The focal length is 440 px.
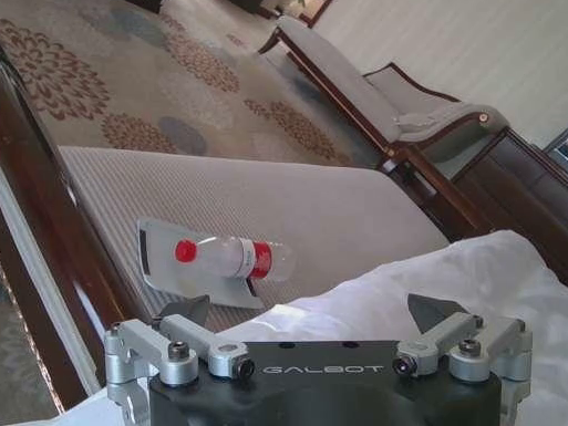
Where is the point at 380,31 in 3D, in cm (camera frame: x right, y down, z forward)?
(86.4, -162.9, 386.4)

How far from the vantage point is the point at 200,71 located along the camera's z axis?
254.1 centimetres

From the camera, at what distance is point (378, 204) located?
1.449m

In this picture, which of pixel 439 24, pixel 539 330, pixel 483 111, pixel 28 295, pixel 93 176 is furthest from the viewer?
pixel 439 24

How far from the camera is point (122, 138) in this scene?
5.216 ft

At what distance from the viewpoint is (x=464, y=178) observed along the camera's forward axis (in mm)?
3078

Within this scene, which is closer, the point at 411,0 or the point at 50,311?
the point at 50,311

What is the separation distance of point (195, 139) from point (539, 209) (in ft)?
7.464

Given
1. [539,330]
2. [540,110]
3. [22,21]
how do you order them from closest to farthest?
[539,330] < [22,21] < [540,110]

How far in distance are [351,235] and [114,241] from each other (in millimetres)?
670

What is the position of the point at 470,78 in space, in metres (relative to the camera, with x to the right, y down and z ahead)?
(1.497, -1.088, 3.468)

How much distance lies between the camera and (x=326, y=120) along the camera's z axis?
3.468 metres

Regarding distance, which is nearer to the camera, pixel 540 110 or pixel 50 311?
pixel 50 311

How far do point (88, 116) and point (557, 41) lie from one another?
3.250 meters

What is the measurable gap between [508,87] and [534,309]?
2813 mm

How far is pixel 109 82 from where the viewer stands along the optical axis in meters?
1.811

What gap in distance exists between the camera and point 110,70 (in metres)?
1.894

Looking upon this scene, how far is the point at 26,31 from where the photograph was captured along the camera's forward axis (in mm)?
1700

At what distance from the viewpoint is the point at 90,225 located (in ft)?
1.391

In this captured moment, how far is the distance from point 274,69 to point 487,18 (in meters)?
1.734

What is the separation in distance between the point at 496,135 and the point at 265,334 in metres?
3.030

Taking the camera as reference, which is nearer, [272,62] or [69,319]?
[69,319]

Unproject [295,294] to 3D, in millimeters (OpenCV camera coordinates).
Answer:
(20, 148, 793)
